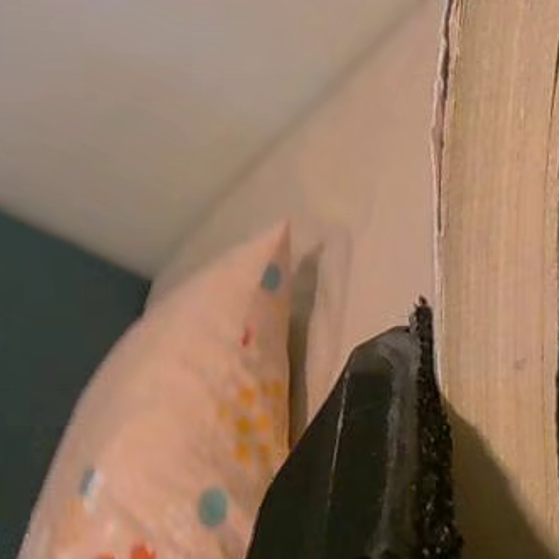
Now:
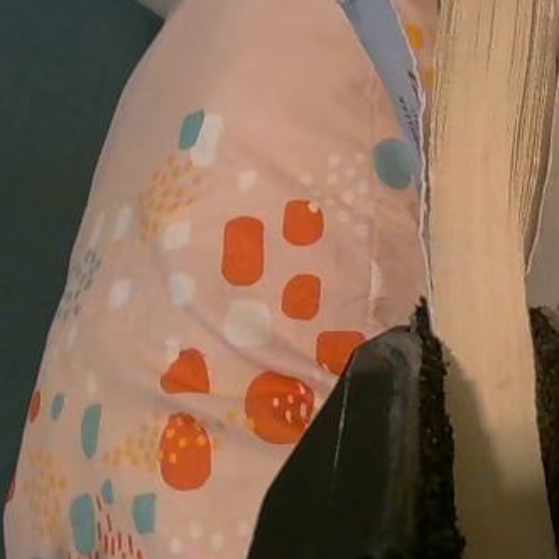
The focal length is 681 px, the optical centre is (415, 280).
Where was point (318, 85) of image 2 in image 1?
[169, 447]
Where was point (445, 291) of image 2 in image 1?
moved
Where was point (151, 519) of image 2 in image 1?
out of view
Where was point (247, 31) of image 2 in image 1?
[136, 395]
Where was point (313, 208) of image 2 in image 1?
[150, 549]
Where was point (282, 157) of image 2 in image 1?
[136, 509]
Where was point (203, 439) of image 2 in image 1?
out of view
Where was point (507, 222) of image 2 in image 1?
moved
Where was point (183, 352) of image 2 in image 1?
out of view
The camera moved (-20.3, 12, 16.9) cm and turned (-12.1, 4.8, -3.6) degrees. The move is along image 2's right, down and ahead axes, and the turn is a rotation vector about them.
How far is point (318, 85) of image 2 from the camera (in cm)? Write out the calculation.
Same point in image 1: (169, 447)
Lens distortion: small
With the camera's turn undone = (169, 447) rotated by (12.1, -4.8, 3.6) degrees = (104, 286)
Parallax in x = 104 − 318 = -214 px
Pixels from centre = 104 − 415 = -311 px
Depth = (focal length × move right − pixels from centre × move ahead) ÷ parallax = (681 × (-20.3) − (-311) × 16.9) ÷ (-214) = (-13824.3 − (-5255.9)) ÷ (-214) = -8568.4 ÷ (-214) = 40.0 cm
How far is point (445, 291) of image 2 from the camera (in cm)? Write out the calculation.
Same point in image 1: it moved, so can't triangulate
Depth ≈ 10.1 cm
